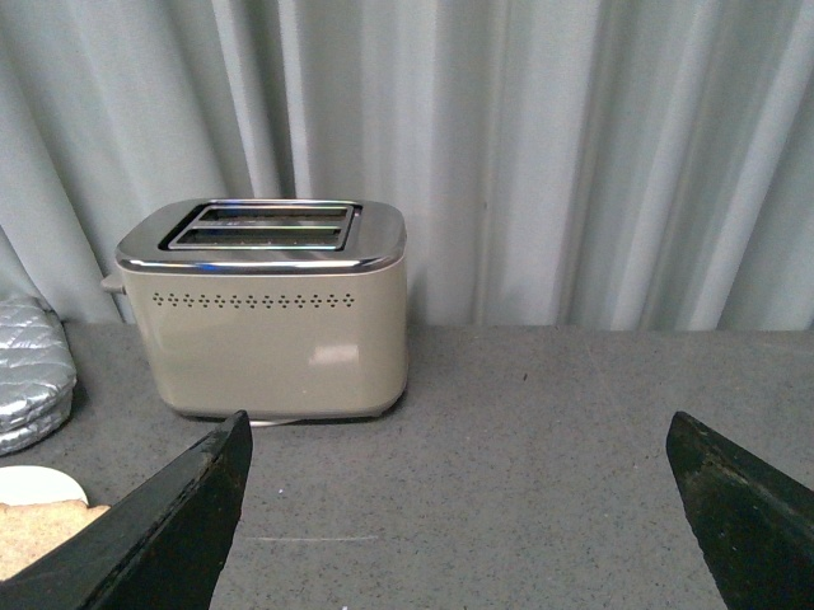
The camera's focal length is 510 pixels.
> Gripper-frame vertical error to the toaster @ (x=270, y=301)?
13.4 centimeters down.
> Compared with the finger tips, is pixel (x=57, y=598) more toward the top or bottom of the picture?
Bottom.
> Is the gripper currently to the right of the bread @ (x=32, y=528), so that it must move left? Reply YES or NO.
YES.
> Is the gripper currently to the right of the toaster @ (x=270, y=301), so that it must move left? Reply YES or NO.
YES.
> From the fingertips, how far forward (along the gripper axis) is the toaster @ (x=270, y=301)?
29.1 centimeters.
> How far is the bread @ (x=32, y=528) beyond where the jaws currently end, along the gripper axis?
17.5 centimeters.
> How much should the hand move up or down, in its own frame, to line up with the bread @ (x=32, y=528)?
27.0 centimeters down.
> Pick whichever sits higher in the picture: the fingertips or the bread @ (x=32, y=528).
The fingertips.
